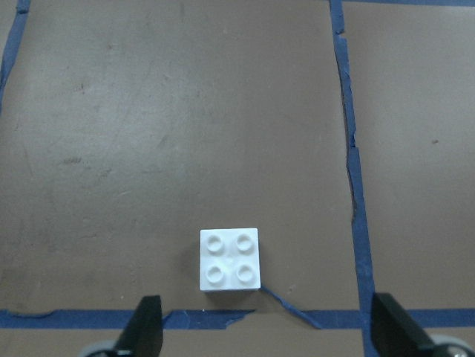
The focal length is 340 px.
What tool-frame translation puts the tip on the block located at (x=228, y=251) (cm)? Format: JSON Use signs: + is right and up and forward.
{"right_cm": -1.8, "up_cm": 1.8, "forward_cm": 2.4}
